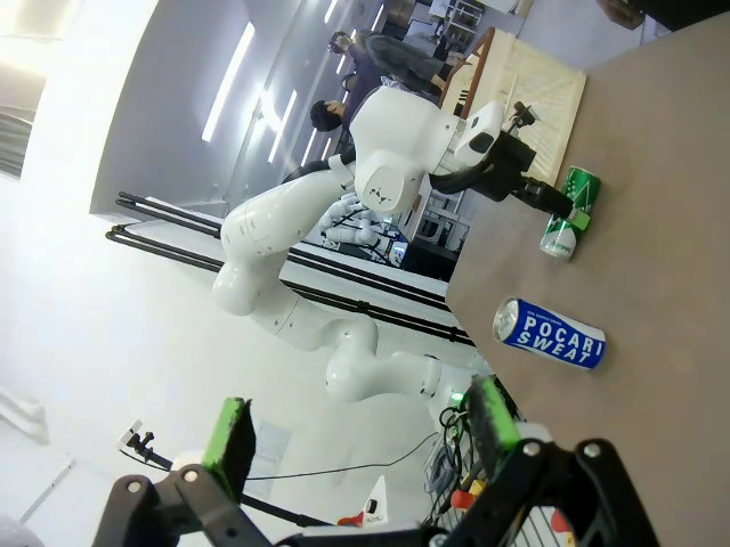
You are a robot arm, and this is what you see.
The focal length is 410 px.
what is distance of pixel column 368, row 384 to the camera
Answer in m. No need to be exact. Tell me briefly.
Pixel column 368, row 384 is at a depth of 0.92 metres.

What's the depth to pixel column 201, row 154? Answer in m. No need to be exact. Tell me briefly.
The estimated depth of pixel column 201, row 154 from the camera is 2.90 metres.

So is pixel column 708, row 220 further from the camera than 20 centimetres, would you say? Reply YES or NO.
YES

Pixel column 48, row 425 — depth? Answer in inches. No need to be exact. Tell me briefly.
Pixel column 48, row 425 is at a depth of 80 inches.

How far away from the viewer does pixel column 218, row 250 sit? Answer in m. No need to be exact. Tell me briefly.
Pixel column 218, row 250 sits 1.69 metres from the camera.

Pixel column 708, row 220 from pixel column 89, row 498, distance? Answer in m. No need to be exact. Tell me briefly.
Measured point to point, pixel column 708, row 220 and pixel column 89, row 498 are 2.92 metres apart.

